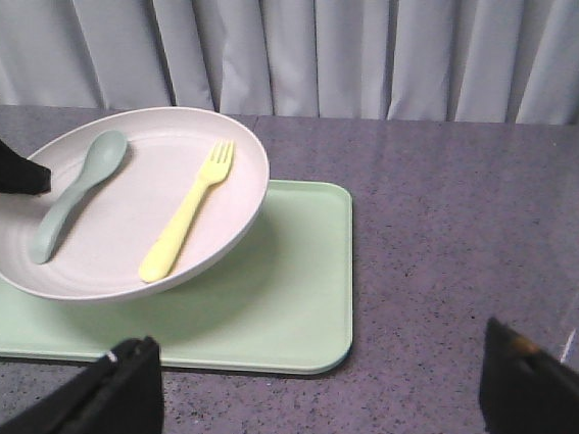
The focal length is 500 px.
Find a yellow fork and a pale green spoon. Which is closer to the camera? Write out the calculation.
Yellow fork: at (158, 262), depth ≈ 39.3 cm
Pale green spoon: at (105, 152), depth ≈ 46.3 cm
Compare the depths: 39.3 < 46.3
Closer: yellow fork
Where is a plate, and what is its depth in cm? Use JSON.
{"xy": [119, 220], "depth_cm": 43.5}
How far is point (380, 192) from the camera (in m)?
0.575
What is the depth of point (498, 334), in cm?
10.8
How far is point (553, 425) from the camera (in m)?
0.085
